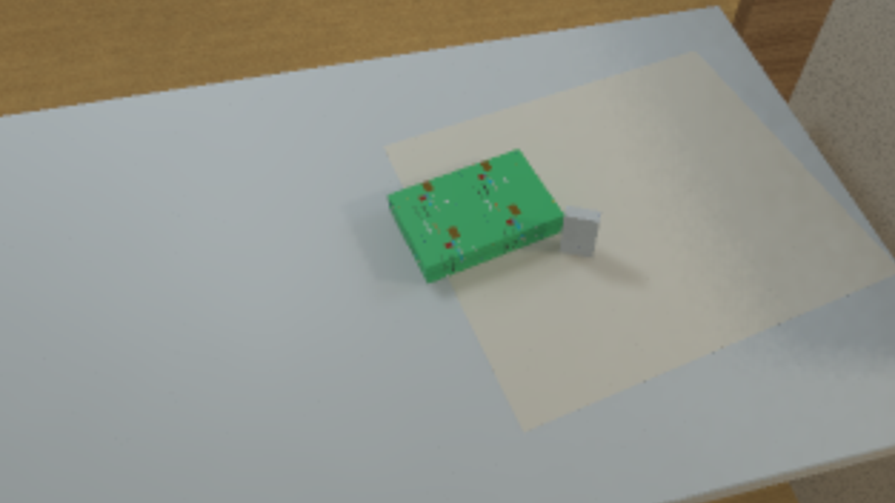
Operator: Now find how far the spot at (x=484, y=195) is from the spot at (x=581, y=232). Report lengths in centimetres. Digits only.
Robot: 11.3
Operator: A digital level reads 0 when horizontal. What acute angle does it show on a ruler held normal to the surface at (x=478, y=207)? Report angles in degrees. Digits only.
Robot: 90
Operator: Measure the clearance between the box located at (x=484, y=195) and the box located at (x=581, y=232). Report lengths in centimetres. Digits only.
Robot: 1.0
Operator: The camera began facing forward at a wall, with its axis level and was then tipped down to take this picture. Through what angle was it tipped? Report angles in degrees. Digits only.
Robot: 54
